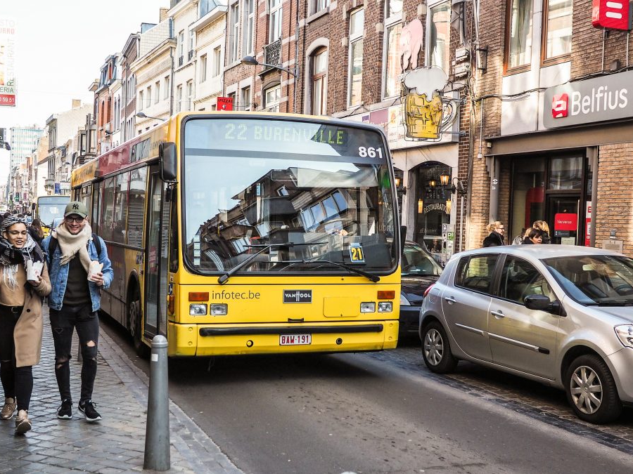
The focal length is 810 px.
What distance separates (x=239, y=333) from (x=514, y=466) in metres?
3.37

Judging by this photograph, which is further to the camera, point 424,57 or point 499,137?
point 424,57

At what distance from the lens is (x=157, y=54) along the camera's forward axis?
5078 centimetres

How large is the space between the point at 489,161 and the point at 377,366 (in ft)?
28.7

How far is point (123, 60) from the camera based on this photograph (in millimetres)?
63447

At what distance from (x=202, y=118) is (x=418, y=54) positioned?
12.7 meters

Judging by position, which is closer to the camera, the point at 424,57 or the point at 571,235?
the point at 571,235

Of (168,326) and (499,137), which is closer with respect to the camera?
(168,326)

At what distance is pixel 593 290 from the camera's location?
7673 mm

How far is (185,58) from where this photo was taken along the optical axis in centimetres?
4510

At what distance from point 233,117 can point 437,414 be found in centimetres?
370

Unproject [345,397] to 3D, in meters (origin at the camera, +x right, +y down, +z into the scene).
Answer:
(0.29, 1.59, 8.01)

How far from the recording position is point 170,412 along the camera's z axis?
22.8ft

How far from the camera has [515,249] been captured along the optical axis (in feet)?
28.5

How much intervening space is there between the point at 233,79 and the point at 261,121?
2791 cm

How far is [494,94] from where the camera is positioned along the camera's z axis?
17169 millimetres

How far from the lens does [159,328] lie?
8885 mm

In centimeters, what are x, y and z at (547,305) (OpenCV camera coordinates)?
(217, 64, 760)

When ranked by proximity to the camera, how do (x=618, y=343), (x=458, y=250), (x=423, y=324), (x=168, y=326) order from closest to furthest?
(x=618, y=343) < (x=168, y=326) < (x=423, y=324) < (x=458, y=250)

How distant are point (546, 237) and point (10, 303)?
8665 mm

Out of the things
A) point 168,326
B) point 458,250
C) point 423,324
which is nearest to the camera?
point 168,326

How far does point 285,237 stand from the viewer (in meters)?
8.37

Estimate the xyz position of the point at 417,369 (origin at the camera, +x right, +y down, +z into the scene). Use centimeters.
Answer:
(123, 161, 986)
